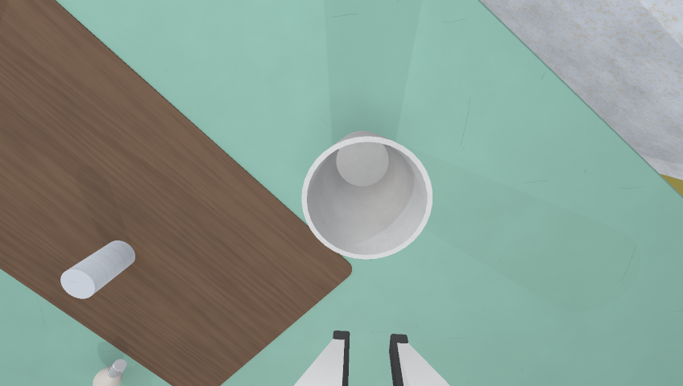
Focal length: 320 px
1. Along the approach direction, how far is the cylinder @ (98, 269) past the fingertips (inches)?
4.8 in
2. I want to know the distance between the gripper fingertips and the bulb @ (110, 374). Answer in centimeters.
36.2 cm
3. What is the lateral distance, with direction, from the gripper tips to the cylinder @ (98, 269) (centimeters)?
22.9 cm to the left
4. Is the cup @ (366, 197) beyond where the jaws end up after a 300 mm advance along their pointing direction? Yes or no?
no
